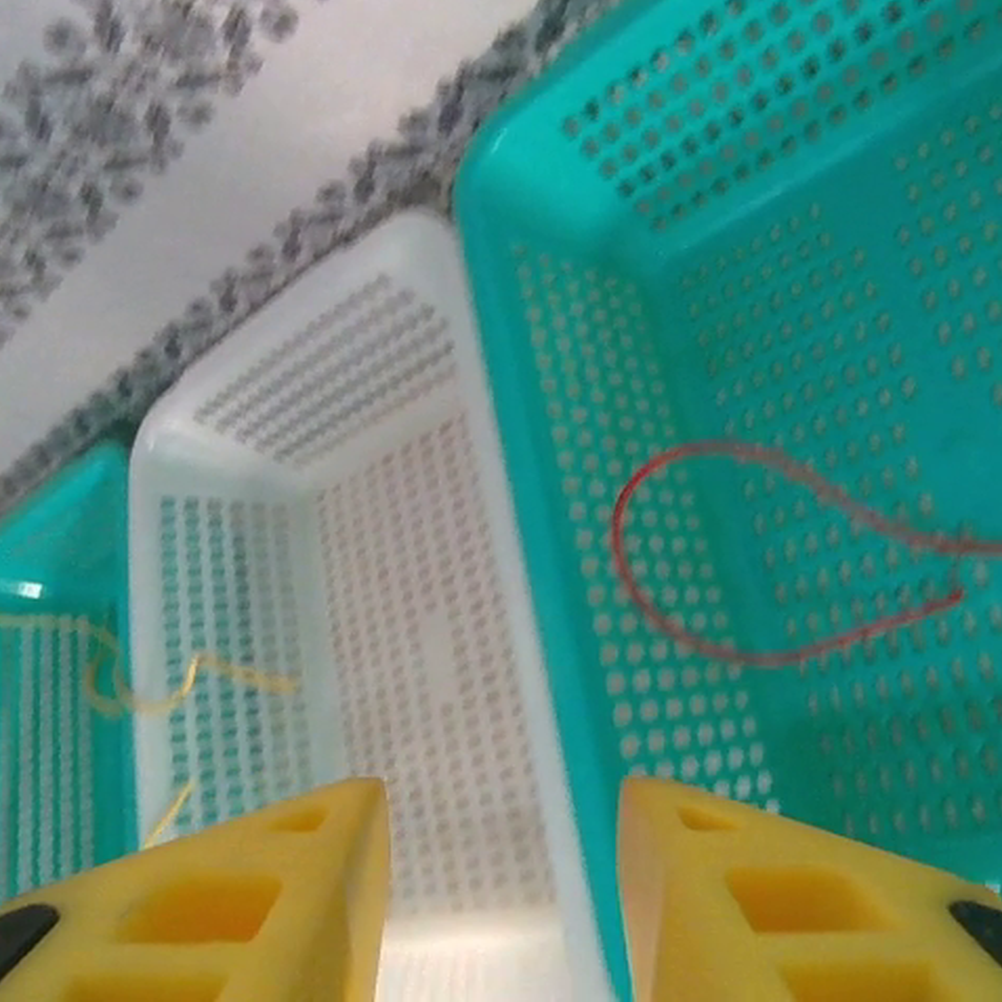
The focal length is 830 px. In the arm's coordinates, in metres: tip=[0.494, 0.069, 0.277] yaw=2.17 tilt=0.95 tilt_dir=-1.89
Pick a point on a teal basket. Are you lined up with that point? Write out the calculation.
Teal basket: pixel (830, 230)
Where the gripper would land if lowered straight down: (977, 745)
Gap right in the image ≈ -0.026 m
Gap up in the image ≈ 0.210 m
Image right, in the arm's axes = (cos(yaw), sin(yaw)) = (cos(2.17), sin(2.17)) = (-0.564, 0.826)
Image up, in the arm's axes = (-sin(yaw), cos(yaw)) = (-0.826, -0.564)
Move = gap right × image right + gap up × image up = -0.026 × (-0.564, 0.826) + 0.210 × (-0.826, -0.564) = (-0.159, -0.140) m
Target = tip + move = (0.494, 0.069) + (-0.159, -0.140) = (0.335, -0.071) m
Distance to move = √((-0.159)² + (-0.140)²) = 0.212 m
Lined up (within 0.02 m)? 0.212 ≥ 0.02, so no
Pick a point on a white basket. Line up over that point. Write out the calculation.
White basket: pixel (322, 534)
Where the gripper would land if lowered straight down: (977, 745)
Gap right in the image ≈ -0.348 m
Gap up in the image ≈ 0.125 m
Image right, in the arm's axes = (cos(yaw), sin(yaw)) = (cos(2.17), sin(2.17)) = (-0.564, 0.826)
Image up, in the arm's axes = (-sin(yaw), cos(yaw)) = (-0.826, -0.564)
Move = gap right × image right + gap up × image up = -0.348 × (-0.564, 0.826) + 0.125 × (-0.826, -0.564) = (0.093, -0.358) m
Target = tip + move = (0.494, 0.069) + (0.093, -0.358) = (0.587, -0.289) m
Distance to move = √(0.093² + (-0.358)²) = 0.370 m
Lined up to begin with (within 0.02 m)? 0.370 ≥ 0.02, so no
